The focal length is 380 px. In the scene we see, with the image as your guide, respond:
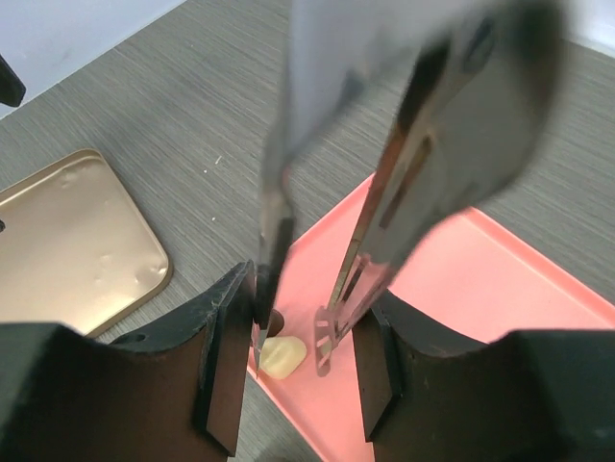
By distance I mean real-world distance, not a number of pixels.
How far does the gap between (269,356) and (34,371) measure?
244mm

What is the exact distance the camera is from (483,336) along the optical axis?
0.904ft

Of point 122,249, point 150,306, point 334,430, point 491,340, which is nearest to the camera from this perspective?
point 334,430

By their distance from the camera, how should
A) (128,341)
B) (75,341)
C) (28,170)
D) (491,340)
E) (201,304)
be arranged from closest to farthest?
(75,341)
(128,341)
(201,304)
(491,340)
(28,170)

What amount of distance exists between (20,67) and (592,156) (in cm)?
65.0

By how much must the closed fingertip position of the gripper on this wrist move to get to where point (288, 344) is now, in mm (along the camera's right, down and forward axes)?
(-12, 63, 121)

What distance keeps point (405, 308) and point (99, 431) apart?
0.245 feet

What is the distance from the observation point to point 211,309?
0.317 ft

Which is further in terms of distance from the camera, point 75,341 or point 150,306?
point 150,306

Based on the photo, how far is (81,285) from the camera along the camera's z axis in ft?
1.051

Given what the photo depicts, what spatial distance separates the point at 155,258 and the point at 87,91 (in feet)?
0.813

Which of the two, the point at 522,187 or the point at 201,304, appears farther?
the point at 522,187

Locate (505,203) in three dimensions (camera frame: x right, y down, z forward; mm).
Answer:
(173, -24, 328)

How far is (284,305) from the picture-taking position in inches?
11.69

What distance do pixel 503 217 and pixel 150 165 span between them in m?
0.336

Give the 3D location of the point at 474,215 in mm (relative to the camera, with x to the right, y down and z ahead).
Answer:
(140, -13, 317)

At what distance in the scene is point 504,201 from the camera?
0.329m

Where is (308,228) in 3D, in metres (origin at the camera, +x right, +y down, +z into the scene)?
(0.000, -0.002, 0.331)

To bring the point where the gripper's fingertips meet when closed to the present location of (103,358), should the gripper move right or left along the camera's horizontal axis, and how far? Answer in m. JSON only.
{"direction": "left", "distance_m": 0.021}

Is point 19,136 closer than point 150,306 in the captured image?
No

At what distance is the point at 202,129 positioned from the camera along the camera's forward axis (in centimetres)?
39.4

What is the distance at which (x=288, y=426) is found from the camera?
0.854 feet

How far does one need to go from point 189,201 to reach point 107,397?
32.3cm

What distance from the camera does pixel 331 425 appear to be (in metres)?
0.256

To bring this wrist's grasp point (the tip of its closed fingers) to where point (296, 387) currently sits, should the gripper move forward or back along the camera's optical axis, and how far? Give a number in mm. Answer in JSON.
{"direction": "forward", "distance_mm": 120}

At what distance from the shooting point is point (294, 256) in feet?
1.035

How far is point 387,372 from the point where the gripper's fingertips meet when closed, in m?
0.073
